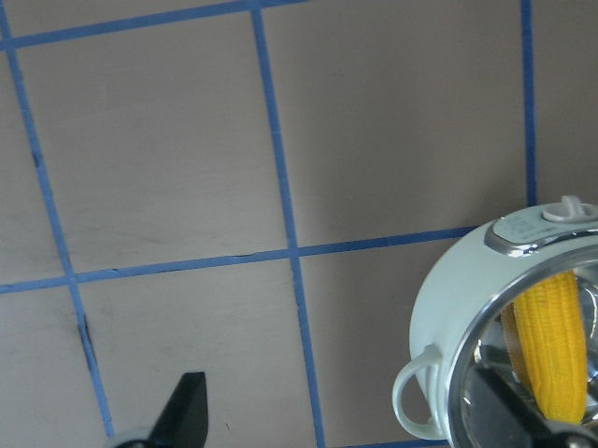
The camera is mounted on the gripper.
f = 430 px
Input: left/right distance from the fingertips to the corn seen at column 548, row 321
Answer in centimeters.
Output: 18.4 right
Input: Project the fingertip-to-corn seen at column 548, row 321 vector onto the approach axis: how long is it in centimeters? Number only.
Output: 17.9
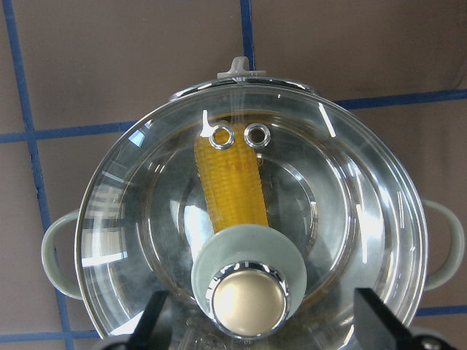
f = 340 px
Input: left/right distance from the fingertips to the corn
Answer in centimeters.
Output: 1.7 left
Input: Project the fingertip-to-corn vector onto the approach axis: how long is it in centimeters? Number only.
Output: 10.7
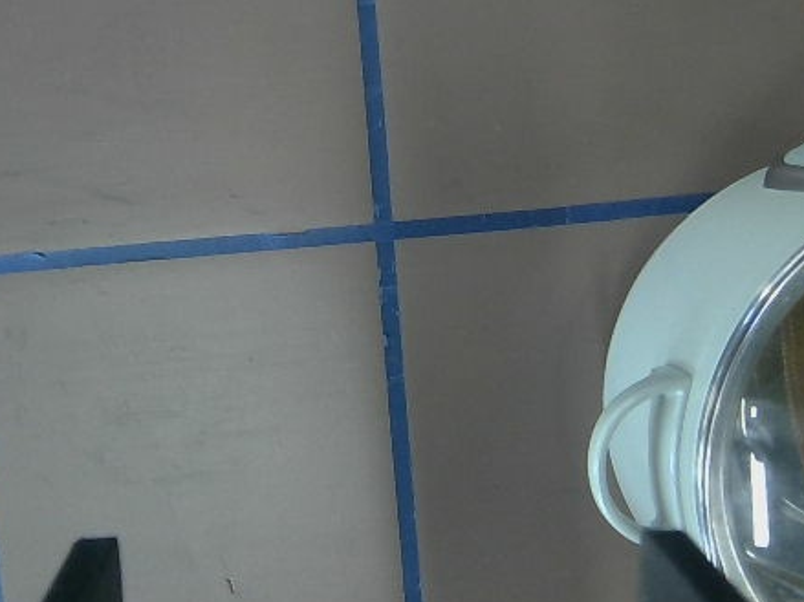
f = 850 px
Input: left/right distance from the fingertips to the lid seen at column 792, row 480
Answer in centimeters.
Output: 22.5 right
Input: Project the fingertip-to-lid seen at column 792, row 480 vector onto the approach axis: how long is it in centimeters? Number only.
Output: 24.6
